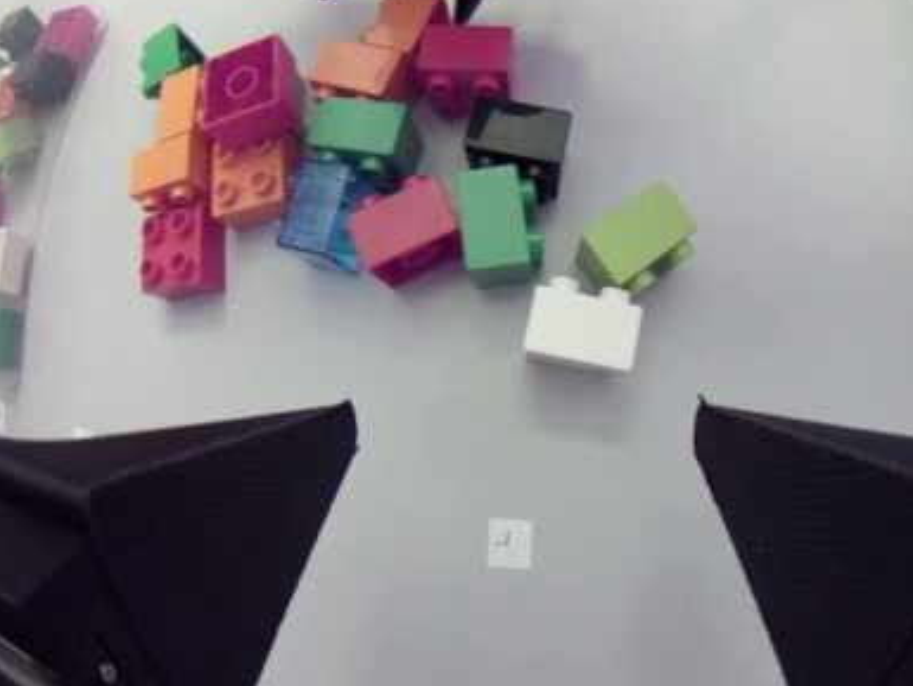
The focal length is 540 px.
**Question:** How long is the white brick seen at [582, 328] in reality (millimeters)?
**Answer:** Maybe 32 mm.

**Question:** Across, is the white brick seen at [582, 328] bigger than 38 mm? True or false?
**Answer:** false

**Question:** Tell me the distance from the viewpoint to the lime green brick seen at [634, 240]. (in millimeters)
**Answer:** Maybe 157 mm.

